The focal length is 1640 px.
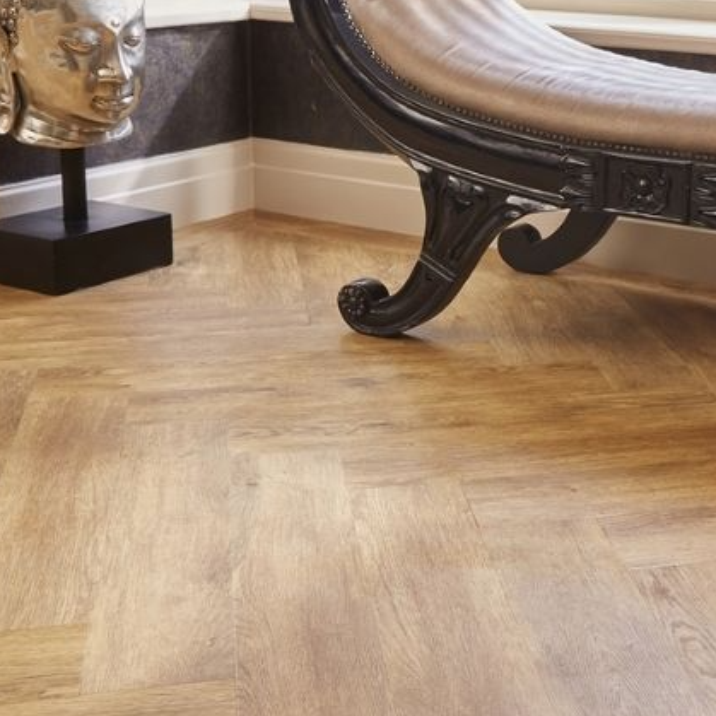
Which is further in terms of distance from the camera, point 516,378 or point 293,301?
point 293,301

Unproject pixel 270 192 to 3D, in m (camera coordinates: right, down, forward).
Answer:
(-0.21, -0.40, 4.00)

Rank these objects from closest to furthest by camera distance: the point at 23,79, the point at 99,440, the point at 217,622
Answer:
the point at 217,622 → the point at 99,440 → the point at 23,79

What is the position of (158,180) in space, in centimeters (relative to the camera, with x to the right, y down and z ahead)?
(-46, -41, 378)

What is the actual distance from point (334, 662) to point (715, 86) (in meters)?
1.29

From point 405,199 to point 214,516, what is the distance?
1.77 m

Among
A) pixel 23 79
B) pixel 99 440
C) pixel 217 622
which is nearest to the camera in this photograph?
pixel 217 622

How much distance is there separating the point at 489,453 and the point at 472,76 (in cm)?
67

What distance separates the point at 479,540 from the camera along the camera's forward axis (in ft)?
6.63

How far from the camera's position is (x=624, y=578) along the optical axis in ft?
6.27

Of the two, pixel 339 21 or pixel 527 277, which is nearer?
pixel 339 21

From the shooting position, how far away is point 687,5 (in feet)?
11.2

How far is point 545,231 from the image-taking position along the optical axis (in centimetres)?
353

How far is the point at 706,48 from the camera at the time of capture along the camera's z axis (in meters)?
3.16

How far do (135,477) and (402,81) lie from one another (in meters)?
0.87

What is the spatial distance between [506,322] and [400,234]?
2.68 feet

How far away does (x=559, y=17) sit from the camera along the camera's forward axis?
3509 mm

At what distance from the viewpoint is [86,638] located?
5.79ft

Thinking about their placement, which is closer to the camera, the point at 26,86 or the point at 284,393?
the point at 284,393

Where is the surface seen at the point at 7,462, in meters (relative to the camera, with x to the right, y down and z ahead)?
(-0.49, 0.15, 2.31)

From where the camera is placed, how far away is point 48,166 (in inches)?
139

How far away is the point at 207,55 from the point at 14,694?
2428mm

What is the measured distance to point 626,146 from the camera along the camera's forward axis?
2.47m
